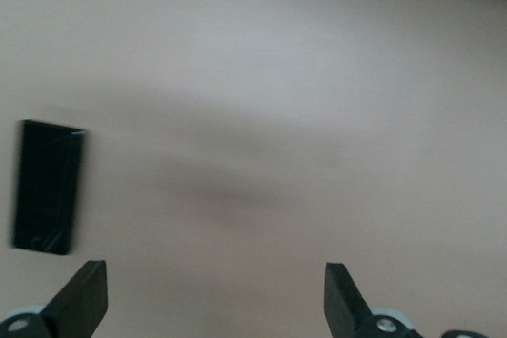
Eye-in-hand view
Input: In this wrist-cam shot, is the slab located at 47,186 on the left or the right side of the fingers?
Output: left
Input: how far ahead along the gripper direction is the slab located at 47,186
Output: ~26.1 cm
